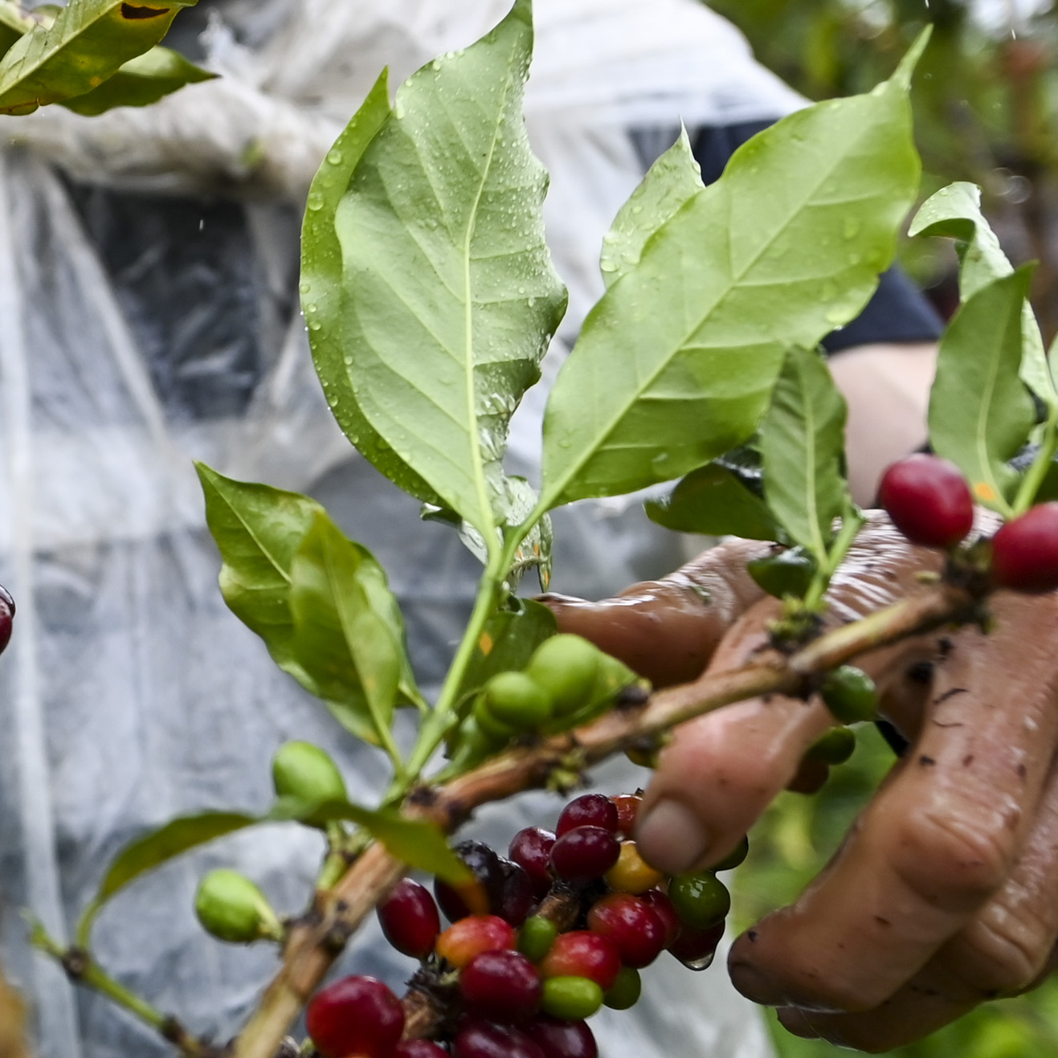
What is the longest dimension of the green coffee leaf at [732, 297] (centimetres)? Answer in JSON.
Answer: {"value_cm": 15.0}
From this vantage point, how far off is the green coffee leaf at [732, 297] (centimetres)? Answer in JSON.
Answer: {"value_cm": 54.4}
